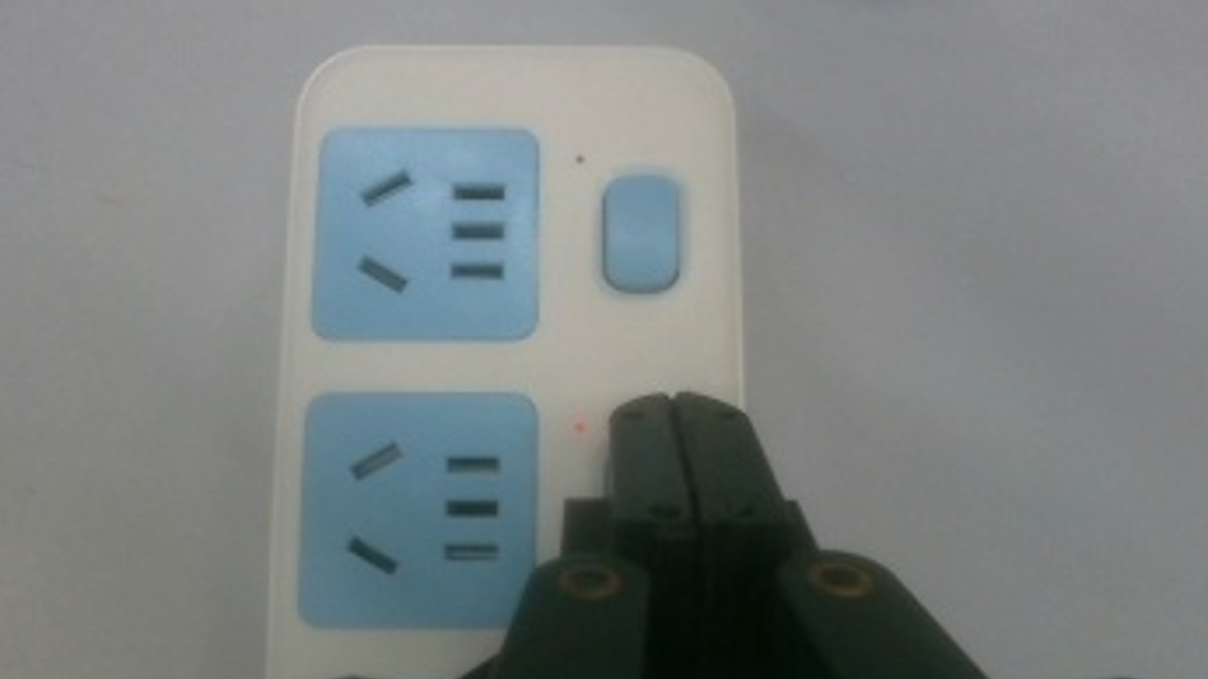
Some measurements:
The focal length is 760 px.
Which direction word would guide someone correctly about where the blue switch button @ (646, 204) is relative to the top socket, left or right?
right
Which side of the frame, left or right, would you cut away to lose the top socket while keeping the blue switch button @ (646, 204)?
left
